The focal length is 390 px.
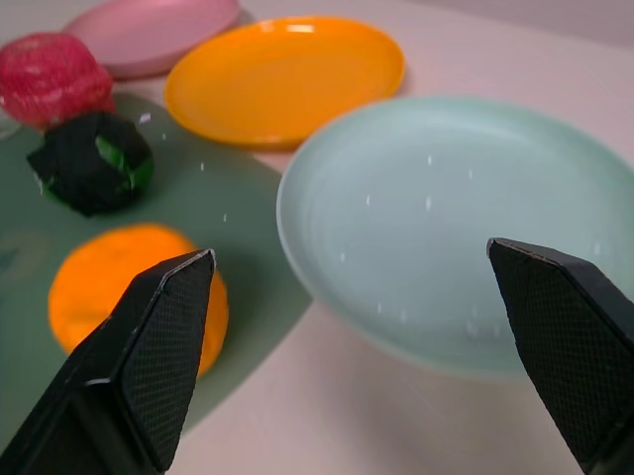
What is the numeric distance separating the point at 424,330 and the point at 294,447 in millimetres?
74

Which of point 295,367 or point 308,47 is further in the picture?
point 308,47

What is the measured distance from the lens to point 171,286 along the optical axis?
2.91 inches

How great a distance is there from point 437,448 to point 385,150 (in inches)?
7.20

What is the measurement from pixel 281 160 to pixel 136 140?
0.094m

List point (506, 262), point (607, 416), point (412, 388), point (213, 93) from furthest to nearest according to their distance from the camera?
1. point (213, 93)
2. point (412, 388)
3. point (506, 262)
4. point (607, 416)

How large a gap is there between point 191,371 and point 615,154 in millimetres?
260

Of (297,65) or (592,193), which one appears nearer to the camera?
(592,193)

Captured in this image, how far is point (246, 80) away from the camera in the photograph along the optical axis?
1.186 ft

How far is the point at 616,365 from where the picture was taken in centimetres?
6.0

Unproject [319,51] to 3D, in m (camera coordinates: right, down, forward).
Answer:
(0.007, -0.181, 0.380)

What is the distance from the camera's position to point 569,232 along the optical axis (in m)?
0.212

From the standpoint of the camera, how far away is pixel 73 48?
0.280 metres

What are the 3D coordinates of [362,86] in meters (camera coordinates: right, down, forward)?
(0.043, -0.128, 0.330)

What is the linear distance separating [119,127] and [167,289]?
19.9 cm

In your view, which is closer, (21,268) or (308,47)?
(21,268)

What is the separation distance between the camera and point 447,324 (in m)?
0.178

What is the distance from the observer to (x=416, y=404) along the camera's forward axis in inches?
6.34

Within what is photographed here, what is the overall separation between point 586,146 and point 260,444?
0.811ft

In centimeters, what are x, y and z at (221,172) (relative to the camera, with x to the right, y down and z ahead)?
(-6.3, -4.5, 27.2)

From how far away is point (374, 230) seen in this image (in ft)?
0.731

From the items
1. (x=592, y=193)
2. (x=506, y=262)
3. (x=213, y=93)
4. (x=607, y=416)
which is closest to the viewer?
(x=607, y=416)

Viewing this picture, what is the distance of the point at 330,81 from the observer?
348mm
